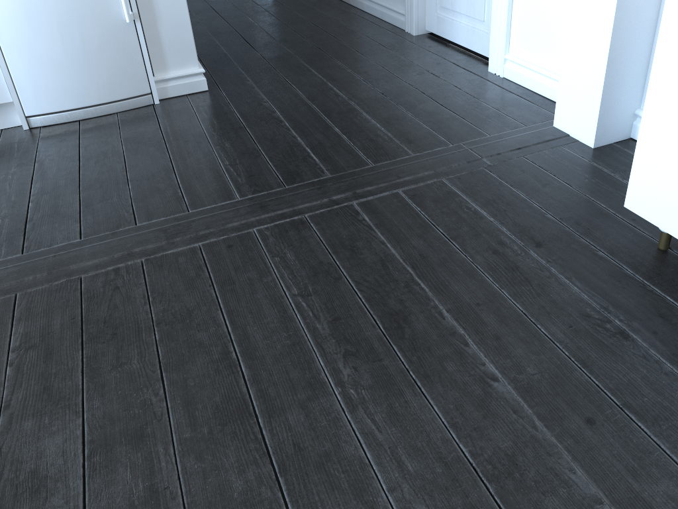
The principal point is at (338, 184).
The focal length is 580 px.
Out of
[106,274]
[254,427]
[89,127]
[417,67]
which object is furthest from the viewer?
[417,67]

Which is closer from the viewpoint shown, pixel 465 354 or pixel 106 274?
pixel 465 354

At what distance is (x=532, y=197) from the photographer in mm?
1910

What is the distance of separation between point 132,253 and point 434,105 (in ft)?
4.85

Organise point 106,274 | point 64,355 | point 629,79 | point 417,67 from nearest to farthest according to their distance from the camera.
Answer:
1. point 64,355
2. point 106,274
3. point 629,79
4. point 417,67

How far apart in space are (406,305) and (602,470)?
57cm

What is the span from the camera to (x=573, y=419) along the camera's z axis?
3.86 feet

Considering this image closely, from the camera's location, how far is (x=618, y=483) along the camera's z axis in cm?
105

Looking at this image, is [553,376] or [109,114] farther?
[109,114]

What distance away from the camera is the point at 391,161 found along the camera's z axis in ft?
7.21

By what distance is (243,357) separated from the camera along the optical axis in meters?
1.38

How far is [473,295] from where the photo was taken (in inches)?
59.8

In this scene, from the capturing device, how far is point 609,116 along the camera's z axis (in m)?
2.14

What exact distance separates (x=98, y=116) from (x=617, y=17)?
227 cm

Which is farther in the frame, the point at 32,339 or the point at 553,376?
the point at 32,339

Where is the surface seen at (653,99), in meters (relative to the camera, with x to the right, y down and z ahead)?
(0.77, -0.21, 1.43)

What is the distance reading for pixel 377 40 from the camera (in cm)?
360

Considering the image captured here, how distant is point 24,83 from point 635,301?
2576 millimetres

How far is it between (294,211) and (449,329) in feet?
2.34

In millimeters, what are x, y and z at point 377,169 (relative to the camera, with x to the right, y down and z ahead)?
(140, -57, 2149)

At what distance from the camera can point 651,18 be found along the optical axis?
6.56 ft

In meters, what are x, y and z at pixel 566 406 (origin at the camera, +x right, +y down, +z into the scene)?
(0.47, 0.46, 1.20)

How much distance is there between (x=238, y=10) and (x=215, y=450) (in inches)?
155
